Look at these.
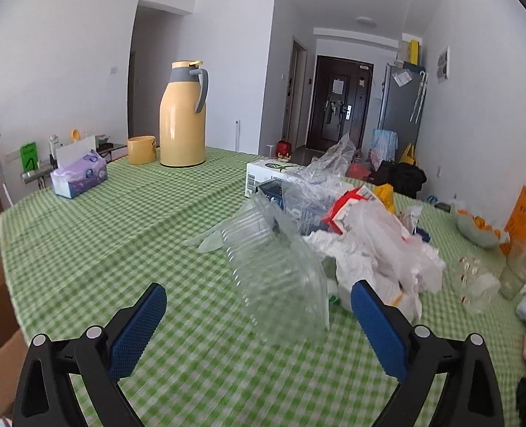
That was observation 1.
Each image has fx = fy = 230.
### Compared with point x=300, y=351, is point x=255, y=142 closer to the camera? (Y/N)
N

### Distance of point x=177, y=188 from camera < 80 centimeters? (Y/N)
Y

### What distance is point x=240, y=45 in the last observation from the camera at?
about 240.9 centimeters

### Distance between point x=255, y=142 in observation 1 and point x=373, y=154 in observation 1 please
about 151.6 centimeters

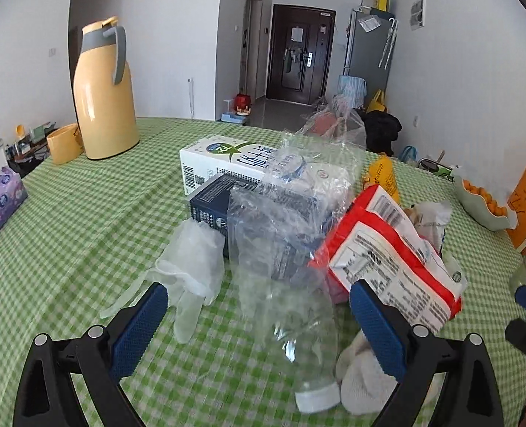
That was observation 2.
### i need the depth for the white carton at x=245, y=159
about 25.5 centimeters

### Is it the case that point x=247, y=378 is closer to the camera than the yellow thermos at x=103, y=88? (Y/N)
Y

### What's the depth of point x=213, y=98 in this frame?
about 248.8 centimeters

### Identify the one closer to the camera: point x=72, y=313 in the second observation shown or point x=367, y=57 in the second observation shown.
point x=72, y=313 in the second observation shown

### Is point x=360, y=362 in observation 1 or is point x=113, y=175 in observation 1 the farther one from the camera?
point x=113, y=175 in observation 1

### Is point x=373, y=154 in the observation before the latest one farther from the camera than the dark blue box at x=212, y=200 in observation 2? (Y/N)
Y

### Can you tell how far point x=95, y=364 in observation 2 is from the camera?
about 4.3 centimeters

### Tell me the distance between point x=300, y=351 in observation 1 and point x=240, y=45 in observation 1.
about 325.9 centimeters

